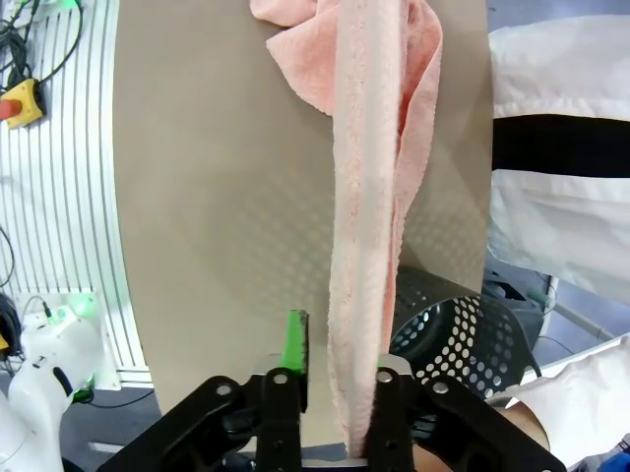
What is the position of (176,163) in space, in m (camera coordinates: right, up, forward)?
(-0.198, 0.110, 0.467)

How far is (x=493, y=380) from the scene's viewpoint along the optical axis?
449 millimetres

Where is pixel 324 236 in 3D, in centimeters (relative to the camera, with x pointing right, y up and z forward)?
(1.1, 0.8, 52.5)

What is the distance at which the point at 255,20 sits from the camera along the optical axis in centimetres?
43.2

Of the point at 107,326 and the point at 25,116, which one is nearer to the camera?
the point at 25,116

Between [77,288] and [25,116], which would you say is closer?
[25,116]

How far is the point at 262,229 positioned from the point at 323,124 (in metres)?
0.175

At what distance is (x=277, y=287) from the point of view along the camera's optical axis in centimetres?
53.4

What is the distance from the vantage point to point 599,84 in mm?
307

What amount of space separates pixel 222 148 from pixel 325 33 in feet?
0.687

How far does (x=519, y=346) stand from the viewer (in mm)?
403

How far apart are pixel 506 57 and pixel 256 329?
60.4cm

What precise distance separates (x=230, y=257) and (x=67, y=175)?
1.289 ft

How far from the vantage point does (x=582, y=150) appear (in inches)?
14.05

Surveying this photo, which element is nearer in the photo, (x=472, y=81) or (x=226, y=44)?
(x=226, y=44)

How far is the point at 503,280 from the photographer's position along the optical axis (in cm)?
157.9

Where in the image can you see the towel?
[369, 197]

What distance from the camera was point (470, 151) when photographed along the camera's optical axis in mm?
527
